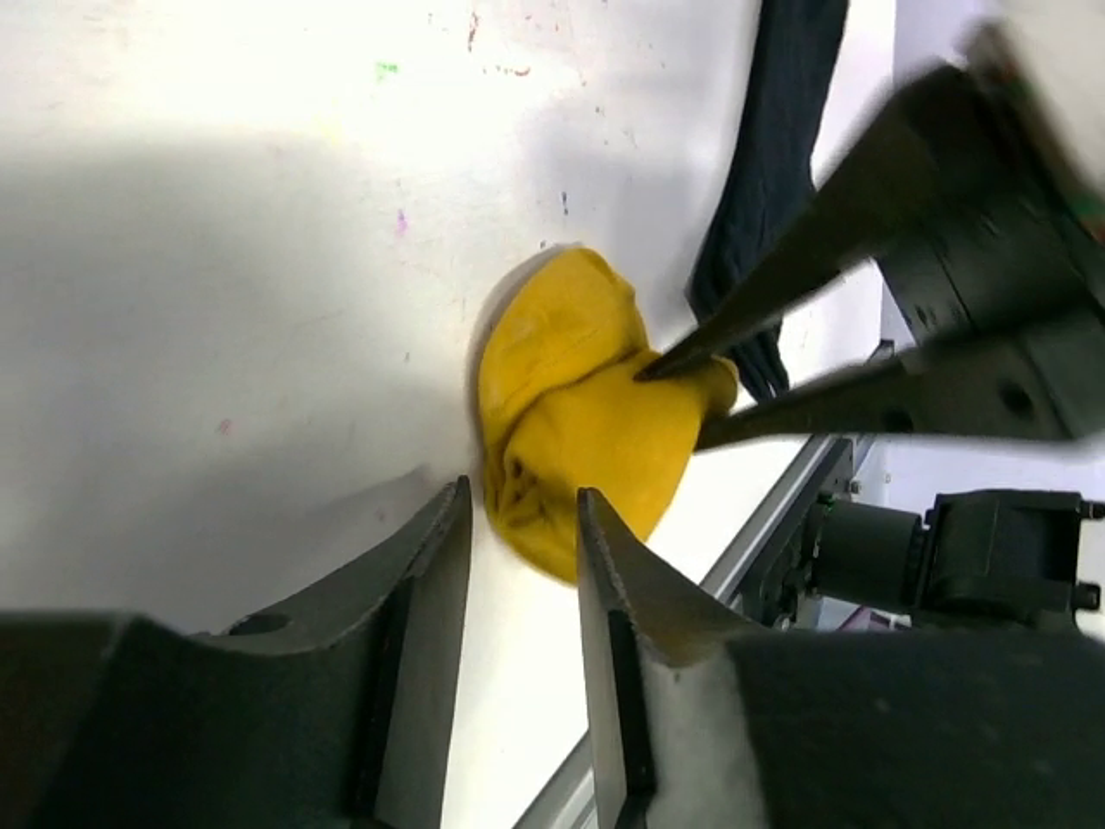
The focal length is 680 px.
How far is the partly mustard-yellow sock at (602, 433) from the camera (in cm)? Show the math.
Real size ≈ 6.4 cm
Edges: (484, 355), (678, 484)
Size in the image = sqrt((678 - 484)^2 + (484 - 355)^2) = 233 px
Depth = focal length * real size / size in the image = 680 * 6.4 / 233 = 18.7 cm
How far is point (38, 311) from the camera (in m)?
0.095
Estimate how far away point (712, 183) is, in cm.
27.4
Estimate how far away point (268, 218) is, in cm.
12.2
